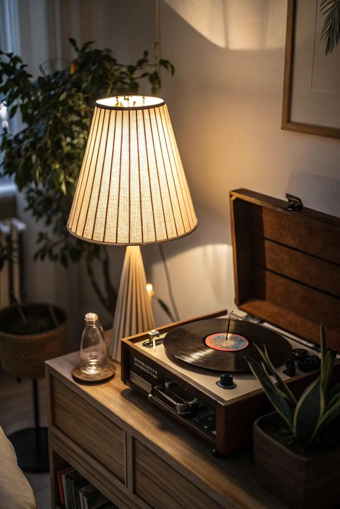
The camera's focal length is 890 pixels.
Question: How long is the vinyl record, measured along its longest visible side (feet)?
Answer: 1.0 ft

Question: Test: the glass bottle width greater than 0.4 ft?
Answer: No

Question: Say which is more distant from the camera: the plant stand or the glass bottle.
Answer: The plant stand

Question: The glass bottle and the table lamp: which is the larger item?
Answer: The table lamp

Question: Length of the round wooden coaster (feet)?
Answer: 0.3 ft

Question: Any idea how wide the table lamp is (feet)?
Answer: 0.9 ft

